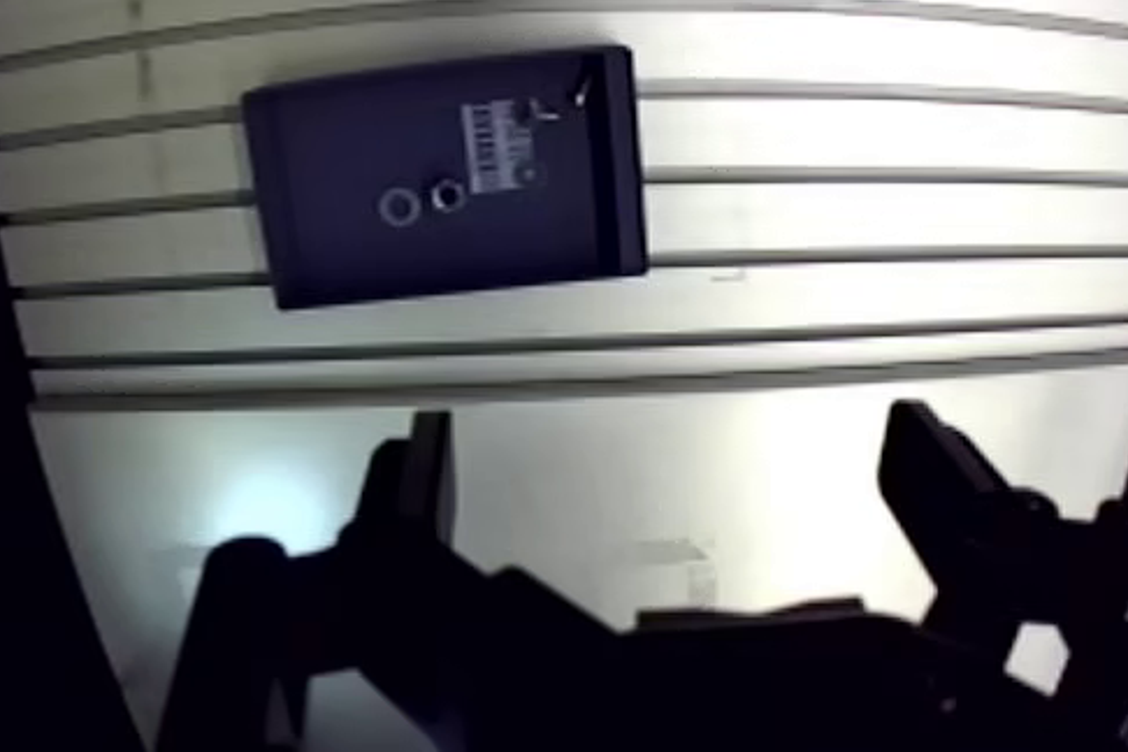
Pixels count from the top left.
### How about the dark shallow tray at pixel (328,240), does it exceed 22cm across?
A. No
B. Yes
A. No

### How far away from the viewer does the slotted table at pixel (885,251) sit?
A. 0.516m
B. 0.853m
A. 0.516m

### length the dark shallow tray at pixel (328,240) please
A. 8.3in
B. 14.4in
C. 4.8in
A. 8.3in

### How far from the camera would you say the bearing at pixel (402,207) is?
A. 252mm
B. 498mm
B. 498mm

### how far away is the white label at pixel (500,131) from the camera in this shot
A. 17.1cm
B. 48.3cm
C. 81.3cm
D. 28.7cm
B. 48.3cm

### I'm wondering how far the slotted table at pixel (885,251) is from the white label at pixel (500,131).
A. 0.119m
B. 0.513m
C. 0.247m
C. 0.247m

